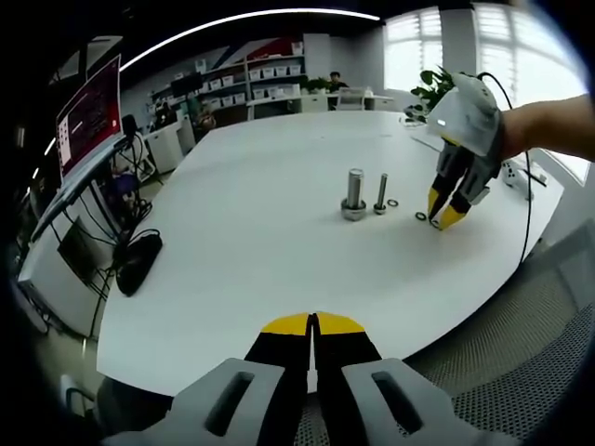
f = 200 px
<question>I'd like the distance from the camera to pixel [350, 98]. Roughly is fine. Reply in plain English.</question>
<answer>2.58 m, roughly.</answer>
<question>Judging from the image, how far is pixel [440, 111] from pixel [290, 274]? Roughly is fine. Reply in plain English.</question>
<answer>0.23 m or so.</answer>
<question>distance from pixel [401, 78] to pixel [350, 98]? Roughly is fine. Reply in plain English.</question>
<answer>~1.74 m</answer>
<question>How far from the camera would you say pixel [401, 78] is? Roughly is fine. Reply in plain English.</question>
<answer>I'd estimate 2.92 m.</answer>
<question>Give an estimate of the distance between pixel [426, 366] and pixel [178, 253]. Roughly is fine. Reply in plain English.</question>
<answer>approx 0.33 m</answer>
